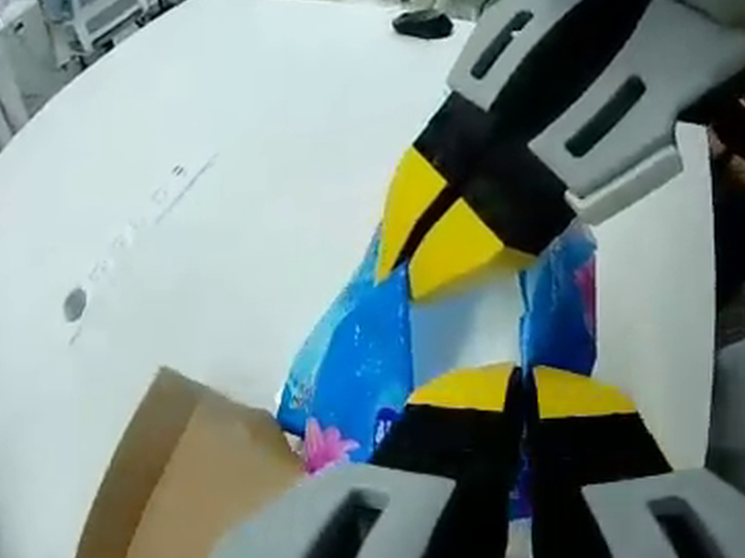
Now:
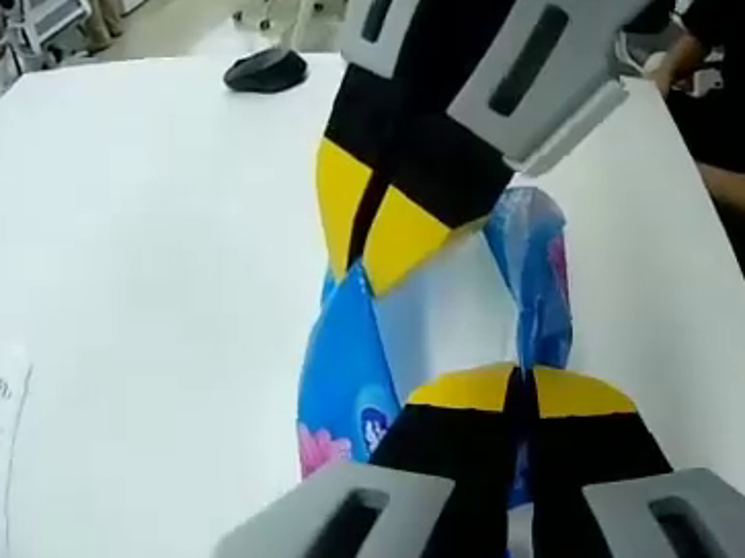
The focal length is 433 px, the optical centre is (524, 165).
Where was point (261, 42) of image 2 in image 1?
[406, 8]
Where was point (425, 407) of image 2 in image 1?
on the gripper
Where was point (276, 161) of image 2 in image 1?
[426, 76]
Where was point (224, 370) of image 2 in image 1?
[370, 169]
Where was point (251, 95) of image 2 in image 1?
[407, 39]
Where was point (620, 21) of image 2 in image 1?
moved
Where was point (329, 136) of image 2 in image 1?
moved
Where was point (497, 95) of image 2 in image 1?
moved
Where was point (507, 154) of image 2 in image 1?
moved
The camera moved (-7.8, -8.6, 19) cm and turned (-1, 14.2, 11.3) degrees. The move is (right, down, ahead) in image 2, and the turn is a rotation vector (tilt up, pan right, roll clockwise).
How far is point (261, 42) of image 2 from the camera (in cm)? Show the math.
Same point in image 1: (406, 8)
Lens distortion: too large to triangulate
Estimated depth ~ 199.4 cm
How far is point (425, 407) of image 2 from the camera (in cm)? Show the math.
Same point in image 1: it moves with the camera, so can't triangulate
Estimated depth ~ 8.0 cm
